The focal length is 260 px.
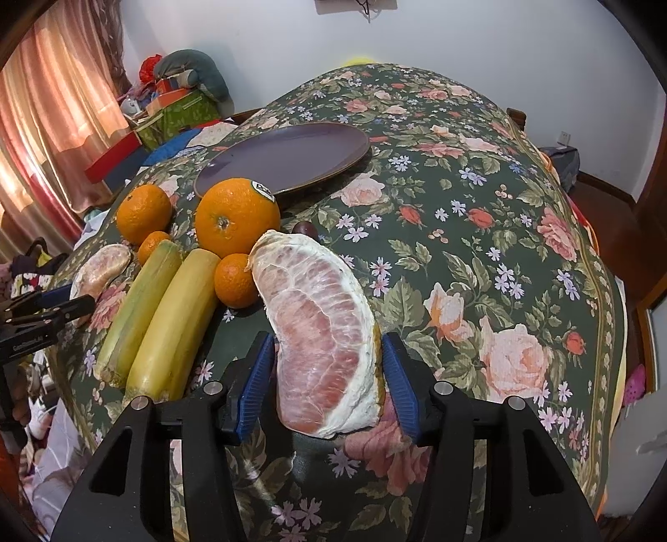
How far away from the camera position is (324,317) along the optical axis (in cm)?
11.1

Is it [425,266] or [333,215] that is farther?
[333,215]

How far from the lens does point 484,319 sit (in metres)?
0.137

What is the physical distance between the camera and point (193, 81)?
3.628ft

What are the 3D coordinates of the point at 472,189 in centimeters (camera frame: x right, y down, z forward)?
(13.3, -7.9, 19.8)

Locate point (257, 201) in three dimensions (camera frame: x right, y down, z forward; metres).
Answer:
(-0.044, -0.047, 0.155)

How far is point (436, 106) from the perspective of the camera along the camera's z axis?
34.8 centimetres

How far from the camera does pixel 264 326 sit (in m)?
0.144

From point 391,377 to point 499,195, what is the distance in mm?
204

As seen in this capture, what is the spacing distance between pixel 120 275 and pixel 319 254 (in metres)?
0.217

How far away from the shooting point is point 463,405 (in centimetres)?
6.4

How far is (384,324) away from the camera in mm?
133

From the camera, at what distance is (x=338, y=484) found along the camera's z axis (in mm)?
85

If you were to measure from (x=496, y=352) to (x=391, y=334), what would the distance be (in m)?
0.075

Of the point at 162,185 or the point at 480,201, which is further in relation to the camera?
the point at 162,185

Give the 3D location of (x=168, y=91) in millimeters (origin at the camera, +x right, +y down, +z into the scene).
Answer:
(-986, -1159, 1067)

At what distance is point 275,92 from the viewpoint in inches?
50.91

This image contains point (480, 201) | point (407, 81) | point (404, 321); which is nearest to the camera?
point (404, 321)

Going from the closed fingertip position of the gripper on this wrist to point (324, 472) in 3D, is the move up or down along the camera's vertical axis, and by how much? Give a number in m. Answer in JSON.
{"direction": "down", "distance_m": 0.050}

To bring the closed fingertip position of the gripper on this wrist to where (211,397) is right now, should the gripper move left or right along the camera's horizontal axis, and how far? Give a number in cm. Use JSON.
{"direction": "left", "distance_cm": 3.8}

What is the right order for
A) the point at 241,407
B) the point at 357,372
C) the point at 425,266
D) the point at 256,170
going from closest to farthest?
the point at 241,407 < the point at 357,372 < the point at 425,266 < the point at 256,170

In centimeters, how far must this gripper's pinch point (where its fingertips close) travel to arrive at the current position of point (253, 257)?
6.3

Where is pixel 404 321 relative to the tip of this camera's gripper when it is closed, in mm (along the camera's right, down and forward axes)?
(41, -12, 3)

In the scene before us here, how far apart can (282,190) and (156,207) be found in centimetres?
13.7

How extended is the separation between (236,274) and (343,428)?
9.8 cm

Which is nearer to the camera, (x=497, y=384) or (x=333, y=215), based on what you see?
(x=497, y=384)

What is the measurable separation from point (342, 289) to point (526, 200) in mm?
215
